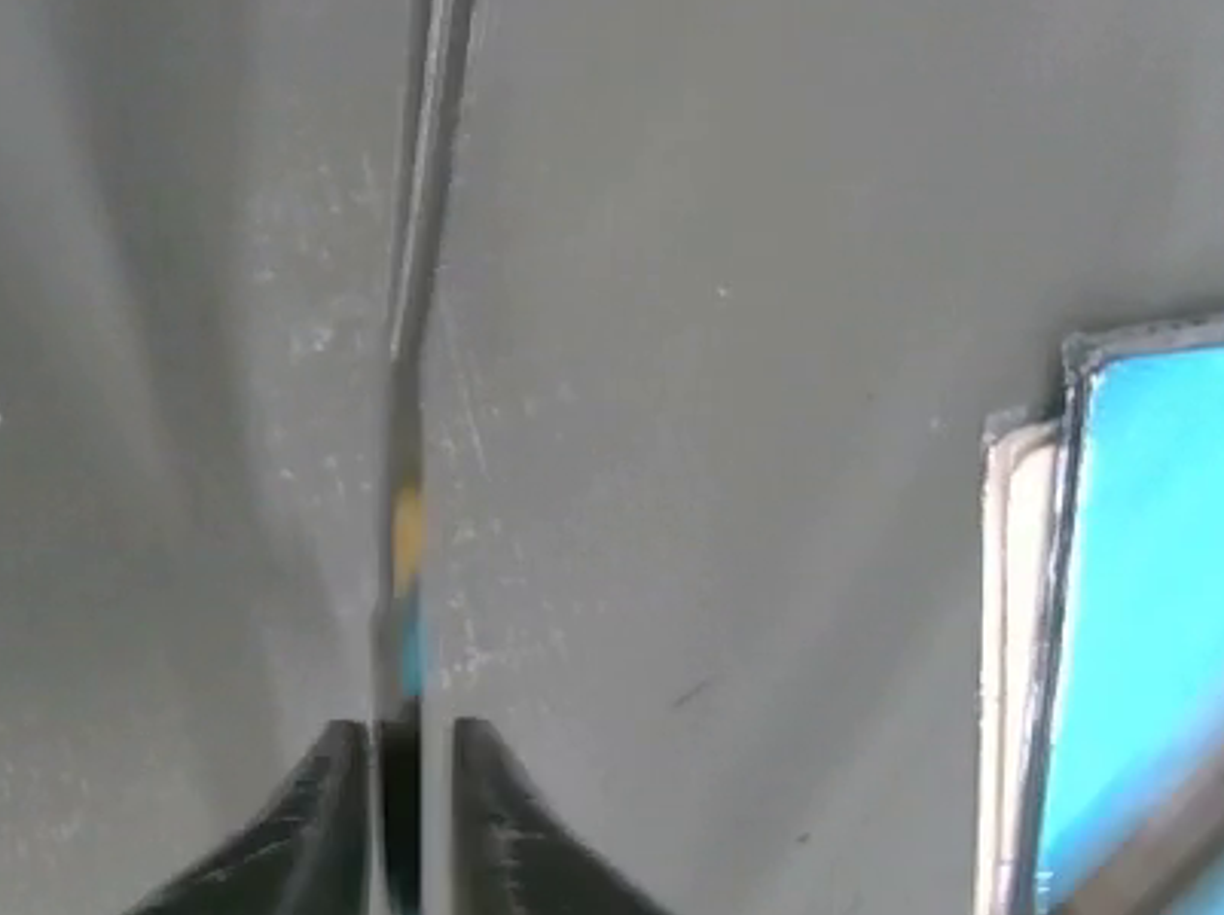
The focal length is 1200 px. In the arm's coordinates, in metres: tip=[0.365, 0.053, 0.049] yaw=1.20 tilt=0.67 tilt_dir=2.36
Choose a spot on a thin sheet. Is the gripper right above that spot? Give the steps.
Thin sheet: pixel (428, 208)
Spot straight below the gripper: (345, 660)
Gap right in the picture ≈ 0.011 m
Gap up in the picture ≈ 0.065 m
Picture right, in the arm's axes = (cos(yaw), sin(yaw)) = (cos(1.20), sin(1.20)) = (0.362, 0.932)
Picture up, in the arm's axes = (-sin(yaw), cos(yaw)) = (-0.932, 0.362)
Move = gap right × picture right + gap up × picture up = 0.011 × (0.362, 0.932) + 0.065 × (-0.932, 0.362) = (-0.057, 0.034) m
New position = tip + move = (0.365, 0.053) + (-0.057, 0.034) = (0.308, 0.087) m
Length of the move = √((-0.057)² + 0.034²) = 0.066 m
Lined up (within 0.02 m)? 0.066 ≥ 0.02, so no
